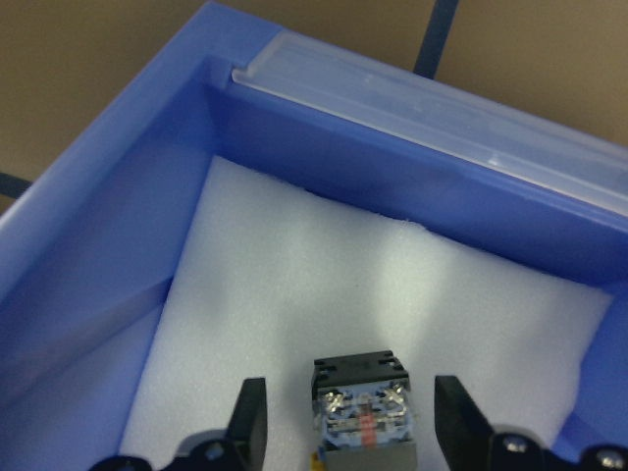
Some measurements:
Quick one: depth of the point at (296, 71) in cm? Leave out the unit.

14.8

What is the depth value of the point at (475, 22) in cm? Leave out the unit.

20.5

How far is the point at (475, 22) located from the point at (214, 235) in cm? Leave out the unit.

15.0

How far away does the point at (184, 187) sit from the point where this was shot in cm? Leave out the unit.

16.1

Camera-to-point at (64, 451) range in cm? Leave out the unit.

14.1

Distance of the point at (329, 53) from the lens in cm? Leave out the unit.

15.7

